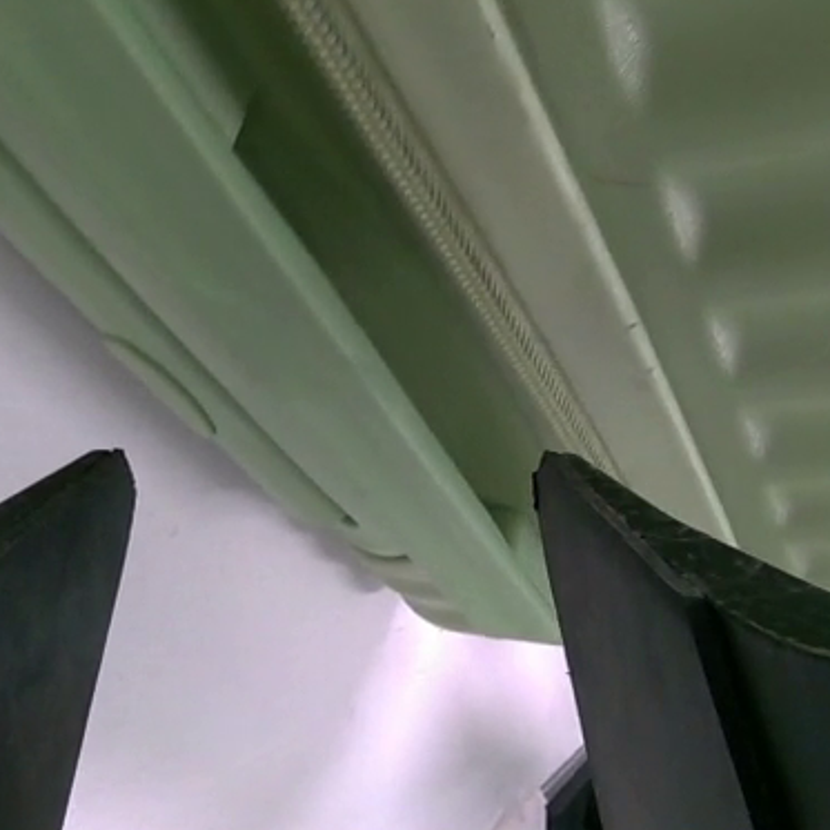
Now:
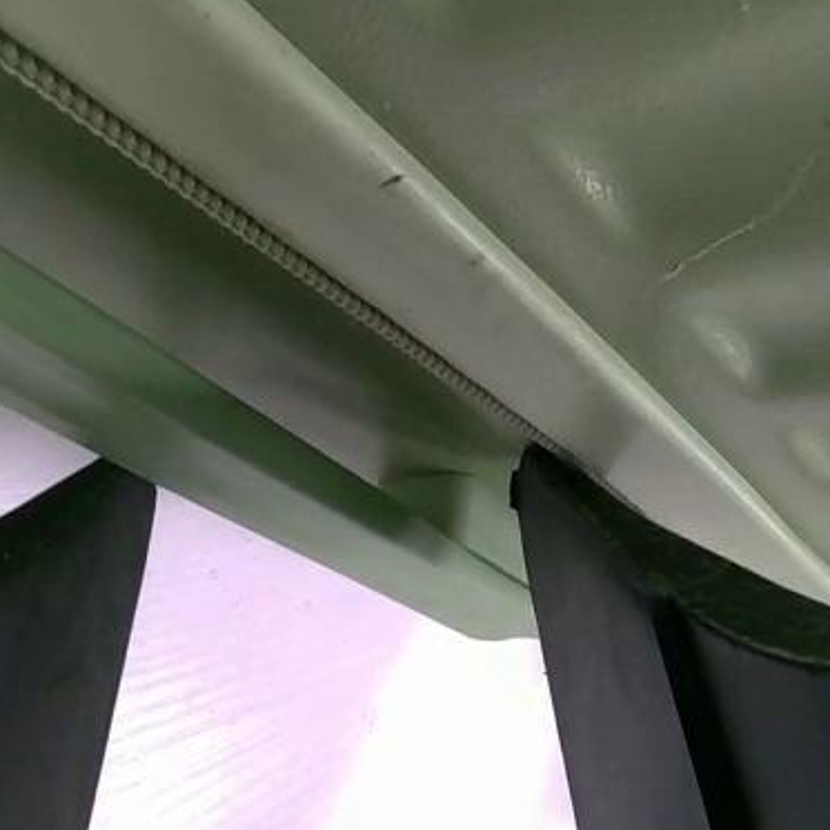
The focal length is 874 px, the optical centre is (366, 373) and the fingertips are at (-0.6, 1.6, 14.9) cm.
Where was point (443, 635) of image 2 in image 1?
[421, 635]
